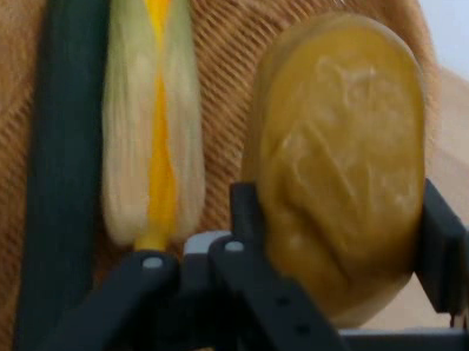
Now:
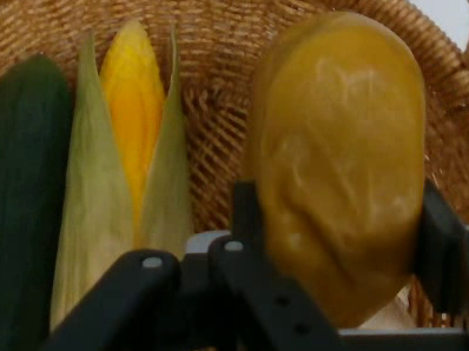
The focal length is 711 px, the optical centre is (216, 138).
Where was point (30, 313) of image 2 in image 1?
[88, 114]
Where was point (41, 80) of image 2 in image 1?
out of view
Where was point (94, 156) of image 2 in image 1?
[129, 7]
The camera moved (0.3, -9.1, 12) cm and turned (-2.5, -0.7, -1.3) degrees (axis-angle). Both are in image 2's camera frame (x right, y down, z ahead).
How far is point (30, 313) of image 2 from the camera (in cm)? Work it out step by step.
Match in image 1: (88, 114)
Lens distortion: small
Corrected for the turn = (88, 114) rotated by (2.5, 0.7, 1.3) degrees = (98, 80)
Shift in y = 80 - 313 = -233 px
Pixels from centre = 80 - 138 = -58 px
Depth = (focal length * move down - pixels from centre * move ahead) / shift = (711 * (-9.1) - (-58) * 12) / (-233) = (-6470.1 - (-696)) / (-233) = -5774.1 / (-233) = 24.8 cm
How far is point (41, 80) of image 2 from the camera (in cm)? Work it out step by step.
Match in image 1: out of view, so can't triangulate
Estimated depth: about 27.4 cm
